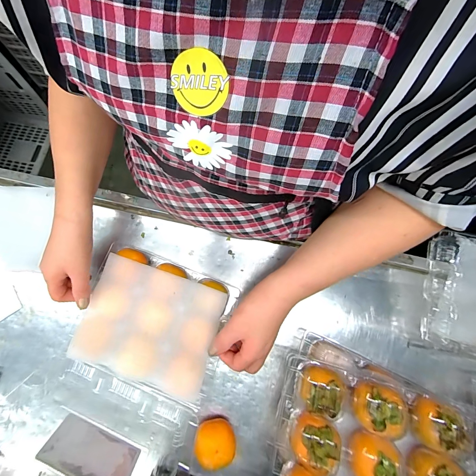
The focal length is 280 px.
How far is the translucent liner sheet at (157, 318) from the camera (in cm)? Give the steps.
Edge pixels: (86, 308), (208, 355)
Real size ~ 18.7 cm
Apparent size = sqrt((208 - 86)**2 + (355 - 308)**2) = 131 px
Distance = focal length * real size / apparent size = 280 * 18.7 / 131 = 40.0 cm
